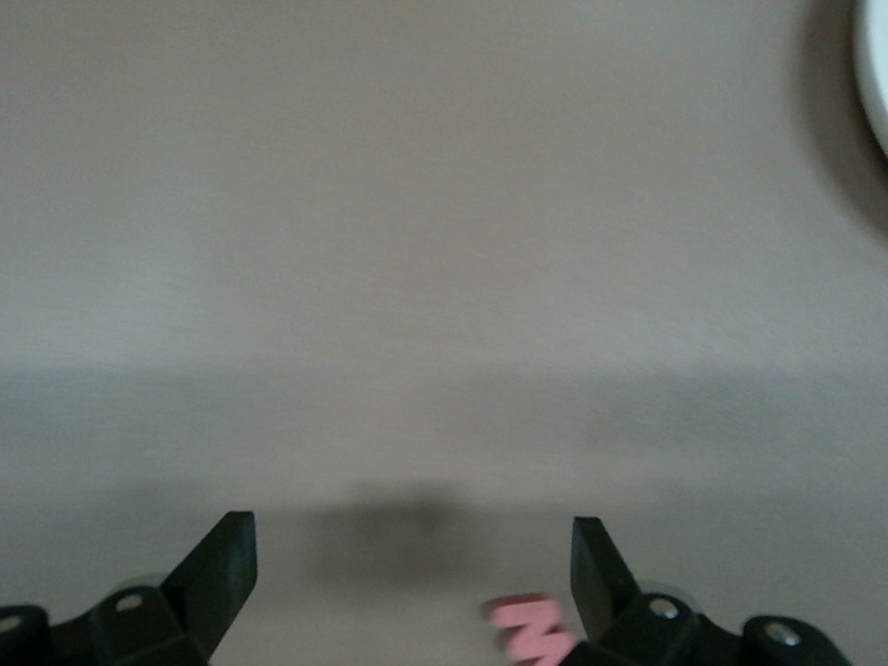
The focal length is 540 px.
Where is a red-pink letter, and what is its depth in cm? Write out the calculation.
Pixel: (532, 630)
Edge pixels: (504, 643), (561, 614)
Apparent size = √((561 - 504)² + (643 - 614)²) = 64 px
Physical size ≈ 2.5 cm
Distance = focal length · physical size / apparent size = 540 · 2.5 / 64 = 21.1 cm
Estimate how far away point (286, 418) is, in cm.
21.4
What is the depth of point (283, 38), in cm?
22.7
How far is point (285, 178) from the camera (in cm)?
22.2
